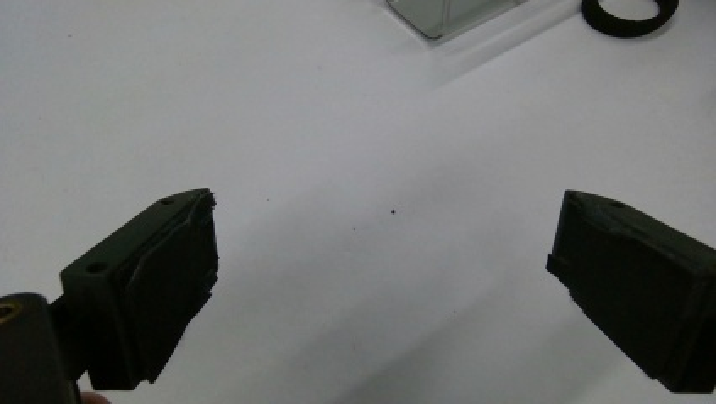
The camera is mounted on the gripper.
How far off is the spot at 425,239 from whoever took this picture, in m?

That's 0.143 meters.

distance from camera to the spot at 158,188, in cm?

Approximately 16.6 centimeters.

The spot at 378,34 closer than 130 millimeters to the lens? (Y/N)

N

